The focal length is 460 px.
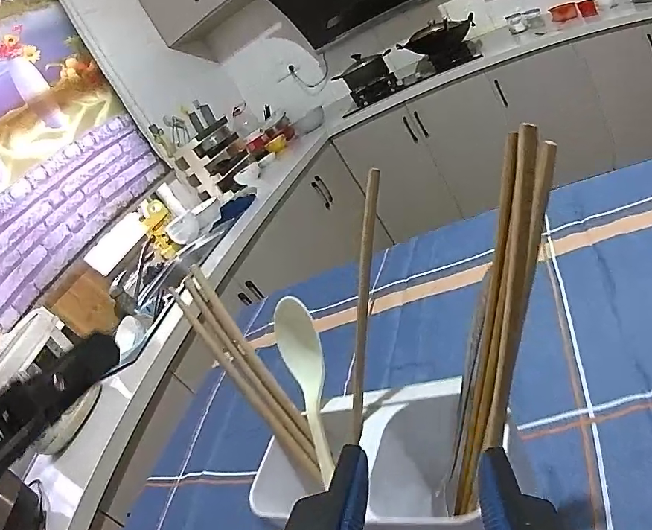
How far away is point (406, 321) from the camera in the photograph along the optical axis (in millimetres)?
463

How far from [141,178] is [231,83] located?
1133 millimetres

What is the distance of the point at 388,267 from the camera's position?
0.579m

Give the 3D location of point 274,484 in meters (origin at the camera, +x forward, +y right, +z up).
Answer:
(0.258, -0.036, -0.132)

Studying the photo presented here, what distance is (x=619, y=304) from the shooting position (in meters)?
0.311

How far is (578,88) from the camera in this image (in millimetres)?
1687

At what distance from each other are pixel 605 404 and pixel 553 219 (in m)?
0.262

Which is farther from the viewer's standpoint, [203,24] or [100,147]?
[203,24]

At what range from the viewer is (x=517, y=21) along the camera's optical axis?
2008 millimetres

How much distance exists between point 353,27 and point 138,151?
4.111ft

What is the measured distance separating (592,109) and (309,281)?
1.729 metres

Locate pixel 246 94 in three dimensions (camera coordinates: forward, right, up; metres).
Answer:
(2.686, -0.522, 1.056)

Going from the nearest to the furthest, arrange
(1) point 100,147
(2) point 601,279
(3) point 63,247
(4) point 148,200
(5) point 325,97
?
(2) point 601,279, (3) point 63,247, (1) point 100,147, (4) point 148,200, (5) point 325,97

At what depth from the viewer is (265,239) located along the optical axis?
145.5 cm

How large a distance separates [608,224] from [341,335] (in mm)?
315

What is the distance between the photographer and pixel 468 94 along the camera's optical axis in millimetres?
1863

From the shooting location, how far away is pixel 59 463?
2.810 feet

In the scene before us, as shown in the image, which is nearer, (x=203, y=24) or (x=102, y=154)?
(x=102, y=154)

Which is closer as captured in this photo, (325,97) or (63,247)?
(63,247)

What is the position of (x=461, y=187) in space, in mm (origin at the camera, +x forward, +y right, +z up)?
(2117, 636, 386)

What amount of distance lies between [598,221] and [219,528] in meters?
0.483

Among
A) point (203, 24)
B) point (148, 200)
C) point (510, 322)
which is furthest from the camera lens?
point (203, 24)

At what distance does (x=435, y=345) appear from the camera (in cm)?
40.4
